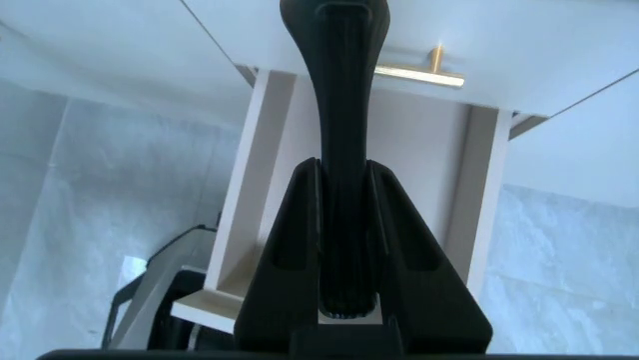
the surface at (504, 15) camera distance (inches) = 10
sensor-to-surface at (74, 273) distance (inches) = 43
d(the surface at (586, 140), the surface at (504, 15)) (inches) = 14
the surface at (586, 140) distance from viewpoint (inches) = 20
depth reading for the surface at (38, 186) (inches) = 42
